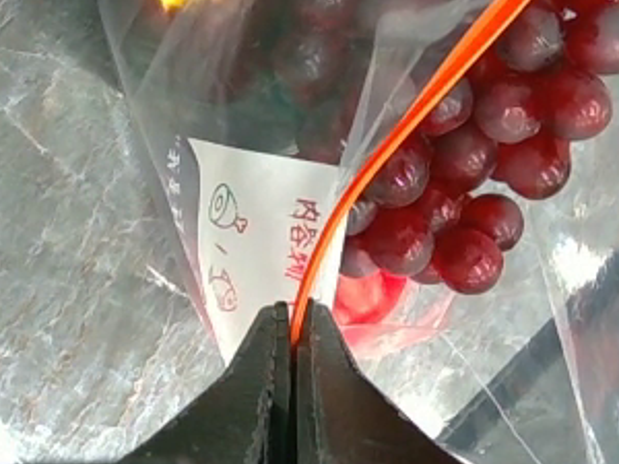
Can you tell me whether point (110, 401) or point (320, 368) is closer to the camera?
The closer one is point (320, 368).
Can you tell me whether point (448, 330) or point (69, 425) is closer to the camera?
The closer one is point (69, 425).
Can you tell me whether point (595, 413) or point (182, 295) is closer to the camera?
The closer one is point (182, 295).
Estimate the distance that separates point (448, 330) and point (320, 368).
~29.1 cm
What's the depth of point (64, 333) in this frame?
It's about 31.8 cm away.
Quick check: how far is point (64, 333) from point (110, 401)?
Around 3.5 cm.
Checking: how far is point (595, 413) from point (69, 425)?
About 28.1 cm.
